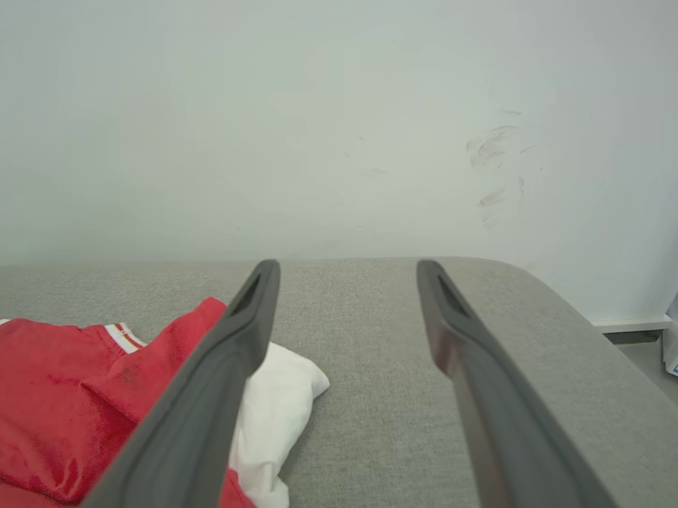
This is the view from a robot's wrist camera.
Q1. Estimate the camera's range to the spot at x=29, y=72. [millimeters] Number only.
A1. 448

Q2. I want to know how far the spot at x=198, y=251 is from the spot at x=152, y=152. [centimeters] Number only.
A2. 17.2

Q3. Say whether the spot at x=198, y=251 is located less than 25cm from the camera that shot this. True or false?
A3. false

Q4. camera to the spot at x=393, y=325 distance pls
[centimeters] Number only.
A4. 31.9

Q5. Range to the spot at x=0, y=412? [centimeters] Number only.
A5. 19.6

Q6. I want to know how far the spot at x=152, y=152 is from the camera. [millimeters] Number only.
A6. 511

